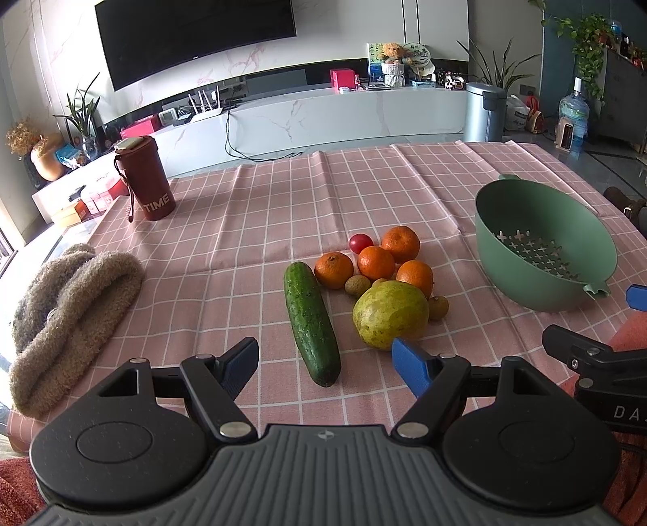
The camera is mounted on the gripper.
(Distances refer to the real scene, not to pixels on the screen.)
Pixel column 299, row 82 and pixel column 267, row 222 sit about 166.5 centimeters from each other.
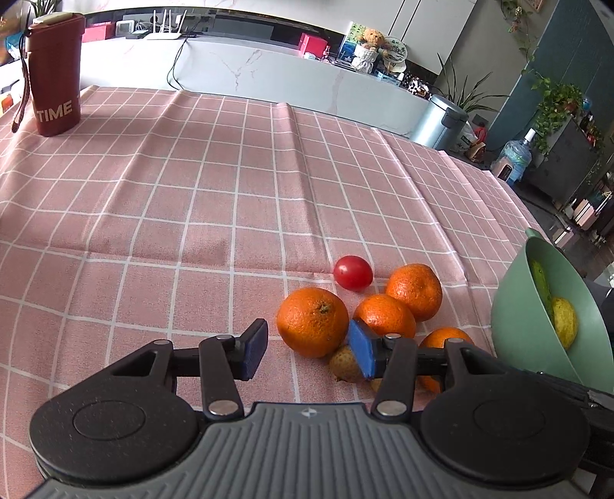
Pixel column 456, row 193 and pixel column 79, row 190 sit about 50.0 centimeters from each other.
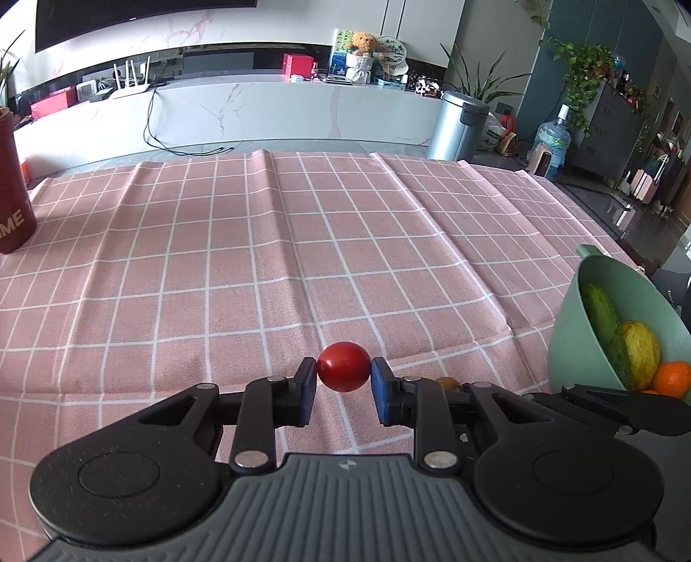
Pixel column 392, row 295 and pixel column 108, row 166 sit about 152.3 centimeters from each other.
